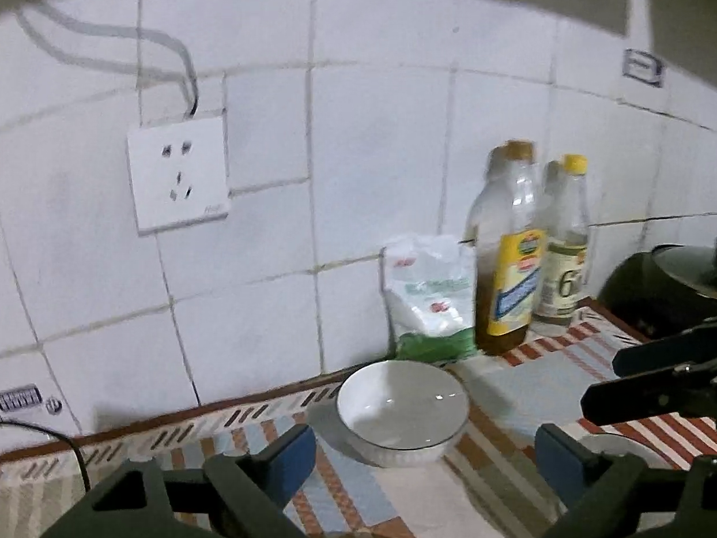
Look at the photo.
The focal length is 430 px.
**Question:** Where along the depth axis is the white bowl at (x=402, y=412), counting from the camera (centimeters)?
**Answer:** around 43 cm

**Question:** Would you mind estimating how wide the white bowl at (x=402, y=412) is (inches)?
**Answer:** around 4 in

